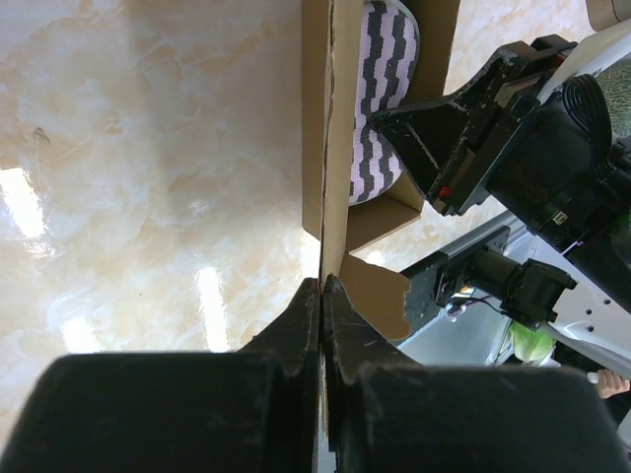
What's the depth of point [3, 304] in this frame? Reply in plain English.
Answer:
0.193 m from the camera.
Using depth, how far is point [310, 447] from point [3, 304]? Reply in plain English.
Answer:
0.203 m or so.
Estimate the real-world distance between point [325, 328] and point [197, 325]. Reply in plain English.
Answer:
Looks like 0.218 m.
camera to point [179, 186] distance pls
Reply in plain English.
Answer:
0.229 m from the camera.
